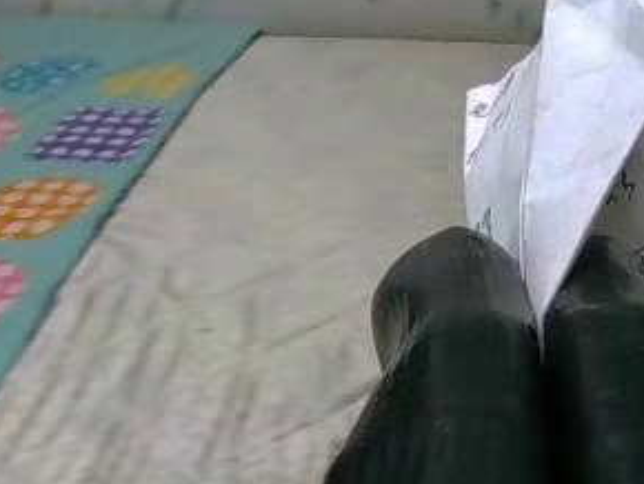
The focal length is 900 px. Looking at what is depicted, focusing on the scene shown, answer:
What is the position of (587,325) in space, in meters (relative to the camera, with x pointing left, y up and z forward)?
(-0.022, -0.007, 0.073)

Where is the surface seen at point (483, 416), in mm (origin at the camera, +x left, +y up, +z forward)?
(-11, -12, 63)

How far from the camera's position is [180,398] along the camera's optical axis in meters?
0.70

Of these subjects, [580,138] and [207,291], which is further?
[207,291]

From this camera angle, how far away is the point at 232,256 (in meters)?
0.87

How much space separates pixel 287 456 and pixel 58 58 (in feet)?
2.75

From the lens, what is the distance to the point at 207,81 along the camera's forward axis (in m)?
1.23

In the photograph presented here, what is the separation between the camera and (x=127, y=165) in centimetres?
103.1

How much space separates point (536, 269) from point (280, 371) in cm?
64.6

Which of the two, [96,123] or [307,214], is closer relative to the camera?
[307,214]

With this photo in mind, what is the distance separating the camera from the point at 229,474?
0.63m

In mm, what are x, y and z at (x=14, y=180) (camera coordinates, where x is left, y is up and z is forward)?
(321, 64, 1011)

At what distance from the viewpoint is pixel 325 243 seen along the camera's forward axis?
0.88m

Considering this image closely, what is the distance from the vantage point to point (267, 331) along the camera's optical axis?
764 millimetres

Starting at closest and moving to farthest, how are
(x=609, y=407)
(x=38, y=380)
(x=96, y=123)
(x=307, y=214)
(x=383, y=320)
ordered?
1. (x=609, y=407)
2. (x=383, y=320)
3. (x=38, y=380)
4. (x=307, y=214)
5. (x=96, y=123)

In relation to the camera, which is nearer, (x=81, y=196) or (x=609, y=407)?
(x=609, y=407)

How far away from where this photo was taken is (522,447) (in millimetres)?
62

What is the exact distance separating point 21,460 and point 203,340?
16.4 cm

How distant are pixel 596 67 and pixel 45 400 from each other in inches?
26.70

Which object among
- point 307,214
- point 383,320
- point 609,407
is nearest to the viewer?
point 609,407

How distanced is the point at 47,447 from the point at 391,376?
0.65m

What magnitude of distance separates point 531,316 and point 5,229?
35.90 inches

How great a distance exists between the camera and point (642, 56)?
8.9 centimetres
